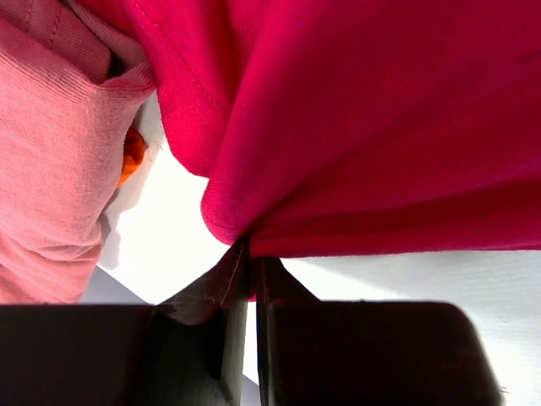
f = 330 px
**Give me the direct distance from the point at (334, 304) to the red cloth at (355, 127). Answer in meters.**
0.065 m

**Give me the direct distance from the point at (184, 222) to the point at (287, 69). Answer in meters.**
0.115 m

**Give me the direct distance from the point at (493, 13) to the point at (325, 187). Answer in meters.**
0.059 m

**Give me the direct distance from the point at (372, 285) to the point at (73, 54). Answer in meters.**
0.130 m

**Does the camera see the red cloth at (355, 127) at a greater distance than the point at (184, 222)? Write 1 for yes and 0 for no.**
0

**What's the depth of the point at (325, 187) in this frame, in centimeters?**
10.7 cm

